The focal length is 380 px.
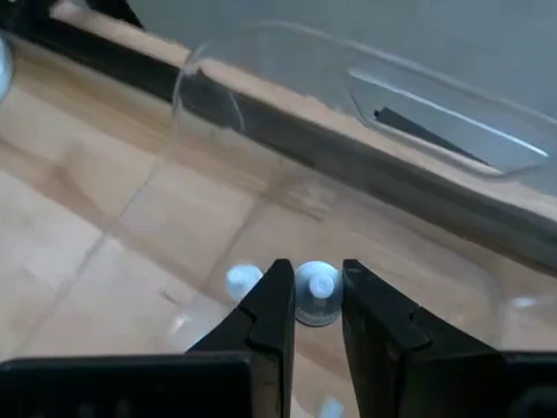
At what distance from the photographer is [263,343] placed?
2.40 inches

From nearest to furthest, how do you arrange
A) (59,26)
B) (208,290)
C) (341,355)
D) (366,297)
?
(366,297)
(341,355)
(208,290)
(59,26)

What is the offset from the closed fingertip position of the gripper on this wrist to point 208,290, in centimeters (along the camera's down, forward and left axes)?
(2.8, 10.5, 5.1)

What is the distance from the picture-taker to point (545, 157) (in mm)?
209

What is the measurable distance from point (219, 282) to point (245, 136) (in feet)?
0.31

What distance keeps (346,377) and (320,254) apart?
0.06 metres

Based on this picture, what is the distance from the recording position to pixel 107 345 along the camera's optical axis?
0.697 ft

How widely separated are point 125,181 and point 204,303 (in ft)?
0.32

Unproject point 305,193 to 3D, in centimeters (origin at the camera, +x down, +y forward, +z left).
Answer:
(-0.9, 22.3, -1.6)

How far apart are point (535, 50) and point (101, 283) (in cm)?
30.3

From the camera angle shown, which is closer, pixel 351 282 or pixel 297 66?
pixel 351 282

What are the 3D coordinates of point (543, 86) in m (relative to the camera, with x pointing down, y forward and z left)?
(-0.074, 0.223, -0.160)

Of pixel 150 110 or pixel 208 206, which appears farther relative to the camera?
pixel 150 110

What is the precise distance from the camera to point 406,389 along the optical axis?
5.8 centimetres

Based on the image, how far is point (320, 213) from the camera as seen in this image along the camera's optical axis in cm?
21.8

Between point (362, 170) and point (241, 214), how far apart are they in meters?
0.08

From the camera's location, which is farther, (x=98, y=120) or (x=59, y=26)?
(x=59, y=26)

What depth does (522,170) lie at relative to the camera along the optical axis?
8.17 inches

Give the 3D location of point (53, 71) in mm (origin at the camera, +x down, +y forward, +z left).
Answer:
(-106, 288, 173)

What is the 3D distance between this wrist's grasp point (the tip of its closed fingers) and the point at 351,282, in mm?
23

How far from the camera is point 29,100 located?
0.28 m

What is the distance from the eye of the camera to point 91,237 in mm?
236

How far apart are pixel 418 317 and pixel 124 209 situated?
211 millimetres

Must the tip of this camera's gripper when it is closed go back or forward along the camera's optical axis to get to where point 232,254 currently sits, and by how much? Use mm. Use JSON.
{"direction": "forward", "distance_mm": 109}

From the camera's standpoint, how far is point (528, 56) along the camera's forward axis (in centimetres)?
23.2

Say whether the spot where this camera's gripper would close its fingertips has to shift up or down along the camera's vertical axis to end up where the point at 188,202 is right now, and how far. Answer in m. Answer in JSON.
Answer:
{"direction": "up", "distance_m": 0.023}

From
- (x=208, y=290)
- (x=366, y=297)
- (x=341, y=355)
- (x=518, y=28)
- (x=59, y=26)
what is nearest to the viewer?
(x=366, y=297)
